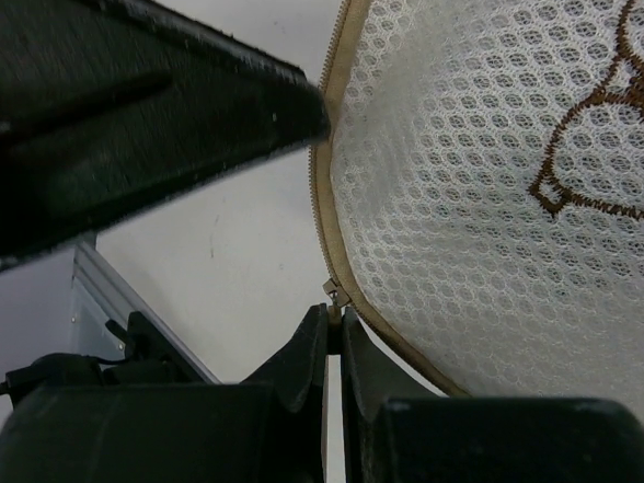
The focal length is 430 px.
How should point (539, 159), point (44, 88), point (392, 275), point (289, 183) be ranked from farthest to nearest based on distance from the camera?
point (289, 183), point (392, 275), point (539, 159), point (44, 88)

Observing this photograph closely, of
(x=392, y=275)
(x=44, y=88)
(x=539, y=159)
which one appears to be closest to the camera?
(x=44, y=88)

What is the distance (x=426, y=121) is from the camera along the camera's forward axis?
0.117 meters

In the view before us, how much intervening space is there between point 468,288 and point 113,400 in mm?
104

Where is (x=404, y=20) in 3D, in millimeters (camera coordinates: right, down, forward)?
(22, -59, 115)

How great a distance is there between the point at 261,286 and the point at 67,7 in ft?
0.979

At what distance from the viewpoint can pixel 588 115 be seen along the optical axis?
9.8cm

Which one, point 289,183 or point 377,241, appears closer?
point 377,241

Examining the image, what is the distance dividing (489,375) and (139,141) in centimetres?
10.8

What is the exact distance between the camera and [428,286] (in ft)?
0.412

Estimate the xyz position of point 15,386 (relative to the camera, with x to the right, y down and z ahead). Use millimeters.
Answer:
(-246, 116, 349)

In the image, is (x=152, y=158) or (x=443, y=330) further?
(x=443, y=330)

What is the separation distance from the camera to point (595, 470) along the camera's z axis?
0.095 ft

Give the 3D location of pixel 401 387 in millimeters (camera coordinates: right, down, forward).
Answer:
(15, 27, 80)

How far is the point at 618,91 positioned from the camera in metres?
0.095

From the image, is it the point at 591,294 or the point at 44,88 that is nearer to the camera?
the point at 44,88

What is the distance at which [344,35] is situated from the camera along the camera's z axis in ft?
0.387

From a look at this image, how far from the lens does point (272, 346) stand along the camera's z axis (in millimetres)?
365

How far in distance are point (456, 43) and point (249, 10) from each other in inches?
11.54

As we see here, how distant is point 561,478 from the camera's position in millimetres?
29

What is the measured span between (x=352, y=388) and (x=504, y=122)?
0.076 meters

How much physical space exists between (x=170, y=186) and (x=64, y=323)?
0.708 meters

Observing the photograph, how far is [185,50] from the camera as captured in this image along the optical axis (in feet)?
0.286
